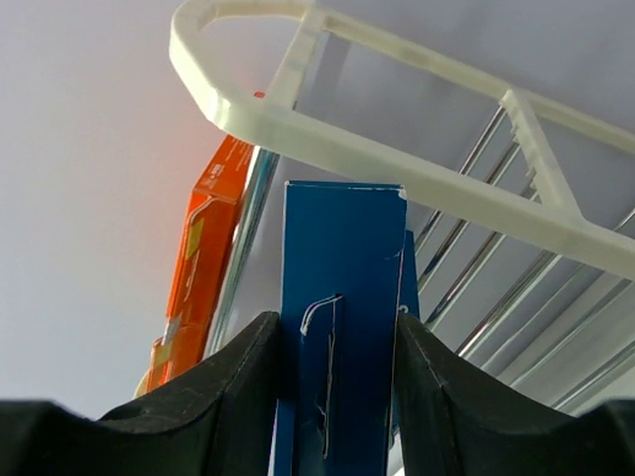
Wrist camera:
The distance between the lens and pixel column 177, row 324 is 29.6 centimetres.
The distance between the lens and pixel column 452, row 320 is 56.0 centimetres.
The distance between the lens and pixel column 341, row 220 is 12.9 centimetres.
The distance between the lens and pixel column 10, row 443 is 3.4 centimetres.
